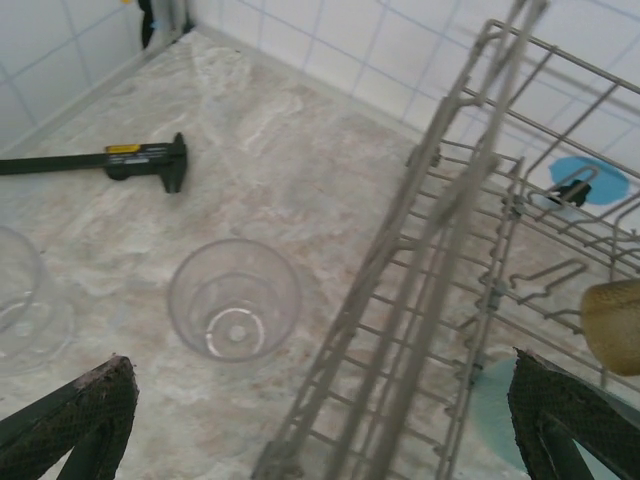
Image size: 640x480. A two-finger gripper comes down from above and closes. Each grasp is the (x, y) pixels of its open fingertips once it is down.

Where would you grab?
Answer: [[266, 331], [293, 353]]

